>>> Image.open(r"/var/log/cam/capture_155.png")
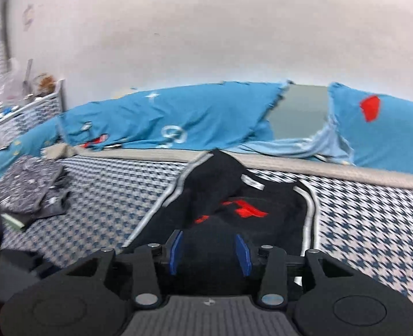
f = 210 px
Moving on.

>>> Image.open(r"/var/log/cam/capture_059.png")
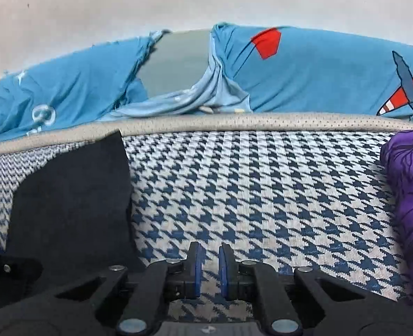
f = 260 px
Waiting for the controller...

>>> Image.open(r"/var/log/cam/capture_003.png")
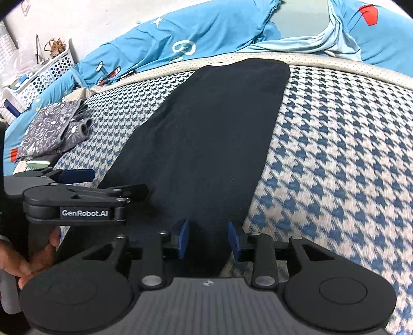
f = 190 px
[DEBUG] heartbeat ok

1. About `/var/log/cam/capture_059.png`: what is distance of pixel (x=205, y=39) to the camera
42.0 centimeters
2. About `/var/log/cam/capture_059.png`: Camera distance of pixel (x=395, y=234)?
19.7 centimeters
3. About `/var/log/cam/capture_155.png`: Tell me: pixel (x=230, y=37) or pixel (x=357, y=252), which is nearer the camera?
Pixel (x=357, y=252)
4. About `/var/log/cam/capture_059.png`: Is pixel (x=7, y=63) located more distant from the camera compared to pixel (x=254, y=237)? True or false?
True
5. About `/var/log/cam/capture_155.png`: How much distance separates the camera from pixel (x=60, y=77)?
78.9 centimeters
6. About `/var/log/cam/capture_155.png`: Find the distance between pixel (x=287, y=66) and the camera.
44.6 centimeters
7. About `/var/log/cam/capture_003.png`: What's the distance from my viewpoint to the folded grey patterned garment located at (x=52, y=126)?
39.1 centimeters
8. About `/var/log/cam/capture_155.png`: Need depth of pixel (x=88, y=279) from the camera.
5.8 centimeters
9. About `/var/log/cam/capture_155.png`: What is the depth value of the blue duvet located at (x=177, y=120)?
53.2 centimeters
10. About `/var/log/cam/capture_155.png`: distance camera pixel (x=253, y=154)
44.8 centimeters
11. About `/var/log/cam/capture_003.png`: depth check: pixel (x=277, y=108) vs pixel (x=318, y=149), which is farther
Pixel (x=277, y=108)
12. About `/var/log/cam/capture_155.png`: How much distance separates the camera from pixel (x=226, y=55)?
49.6 centimeters
